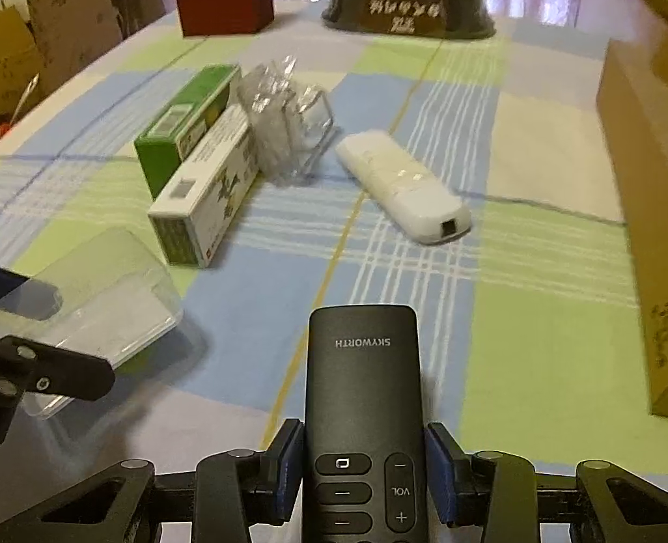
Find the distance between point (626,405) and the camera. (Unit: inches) 7.3
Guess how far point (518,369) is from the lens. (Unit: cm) 20.4
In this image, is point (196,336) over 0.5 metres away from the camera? No
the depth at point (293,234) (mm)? 278
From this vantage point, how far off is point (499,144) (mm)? 340
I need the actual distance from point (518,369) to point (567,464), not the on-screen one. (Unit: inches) 2.0
